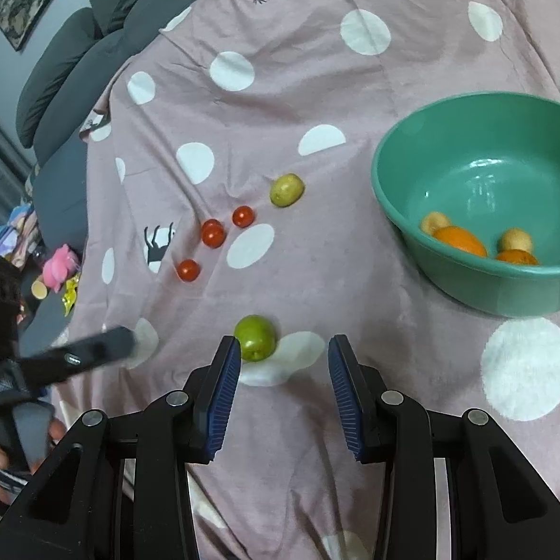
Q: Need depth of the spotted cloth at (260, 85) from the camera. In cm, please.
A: 36.8 centimeters
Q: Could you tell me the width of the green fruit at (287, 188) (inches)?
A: 1.8 inches
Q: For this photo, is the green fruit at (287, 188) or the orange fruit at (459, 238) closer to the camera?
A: The orange fruit
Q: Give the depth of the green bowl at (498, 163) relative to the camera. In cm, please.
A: 21.8 centimeters
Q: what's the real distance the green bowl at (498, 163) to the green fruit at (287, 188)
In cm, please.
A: 24.6 centimeters
